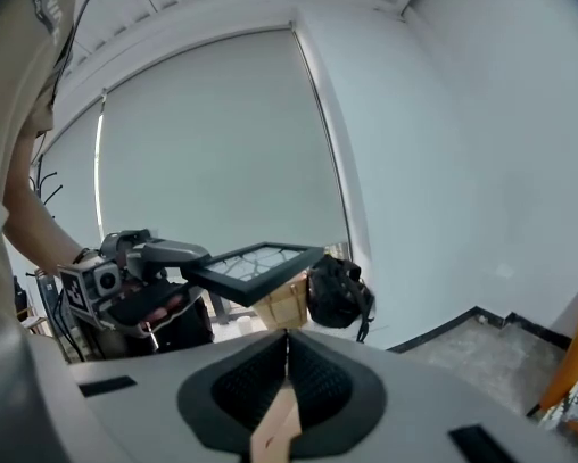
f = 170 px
The depth of the spot at (321, 271) is 29 inches.
Between the spot at (155, 148) and the spot at (381, 271), the object deeper in the scene is the spot at (155, 148).
The distance from the camera to the spot at (344, 105) is 29 inches.
The spot at (373, 195) lies at roughly 29 inches from the camera.
From the spot at (155, 148) to the spot at (344, 105) it is 45 inches.
Measured from the camera, the spot at (145, 168) is 35 inches away.
In camera coordinates, the spot at (173, 126) has a depth of 35 inches.
The spot at (173, 126) lies at a distance from the spot at (145, 168) of about 13 inches.
